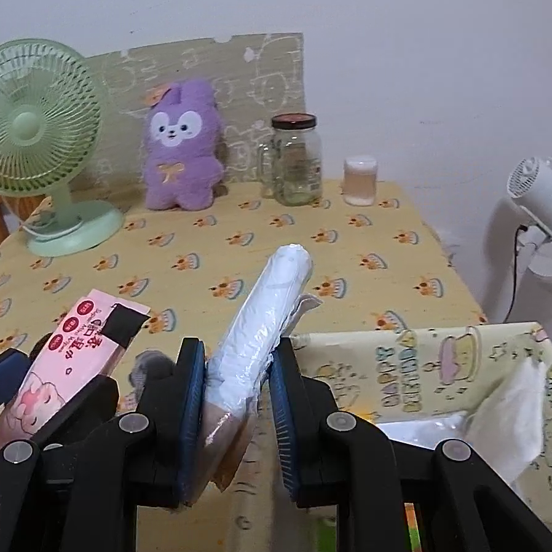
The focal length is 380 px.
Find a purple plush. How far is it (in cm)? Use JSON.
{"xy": [184, 124], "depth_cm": 58.9}
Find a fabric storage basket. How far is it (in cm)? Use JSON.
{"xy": [385, 376], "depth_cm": 21.7}
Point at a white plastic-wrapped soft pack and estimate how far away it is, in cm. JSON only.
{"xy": [276, 302], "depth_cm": 11.8}
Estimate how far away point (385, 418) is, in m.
0.235
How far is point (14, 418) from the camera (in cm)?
12.6
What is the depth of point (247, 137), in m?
0.675
